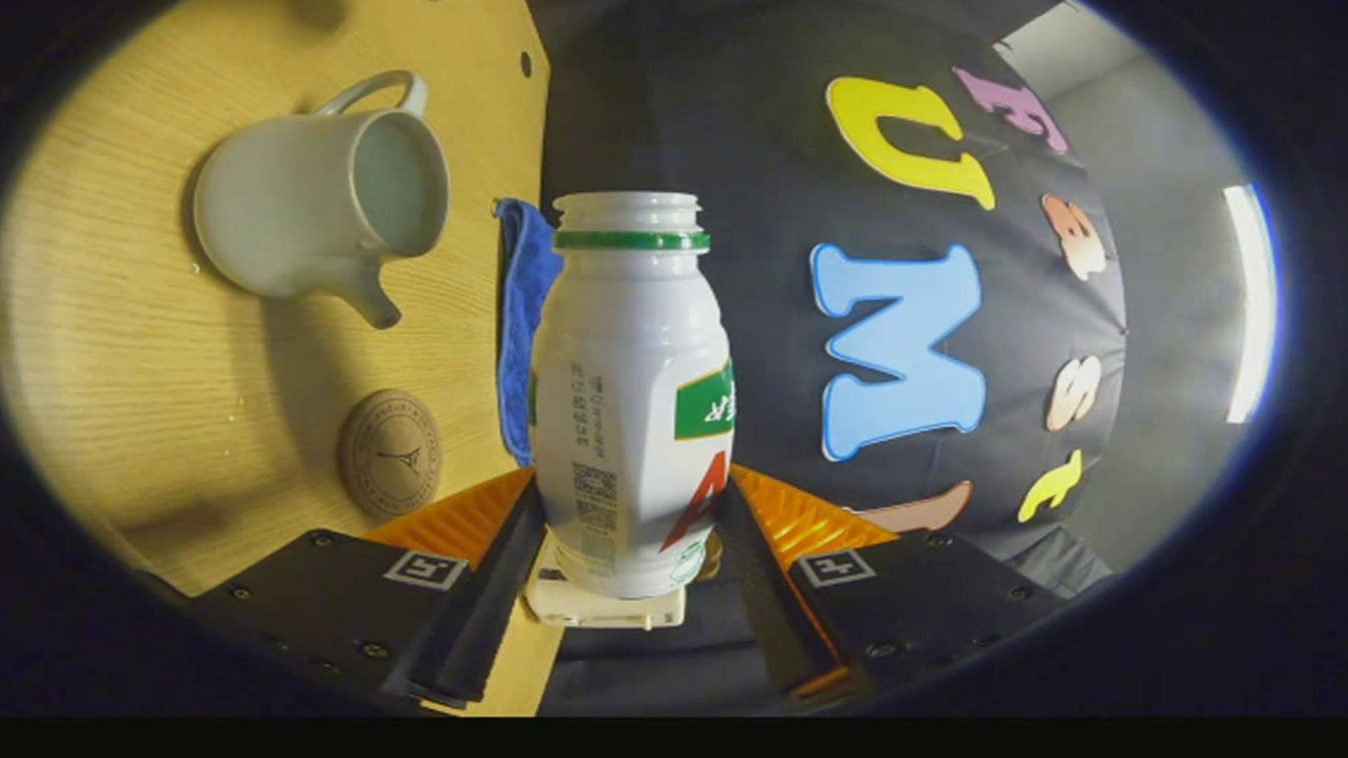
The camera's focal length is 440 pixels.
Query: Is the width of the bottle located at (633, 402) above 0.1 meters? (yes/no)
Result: no
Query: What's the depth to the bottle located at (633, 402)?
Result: roughly 3.9 inches
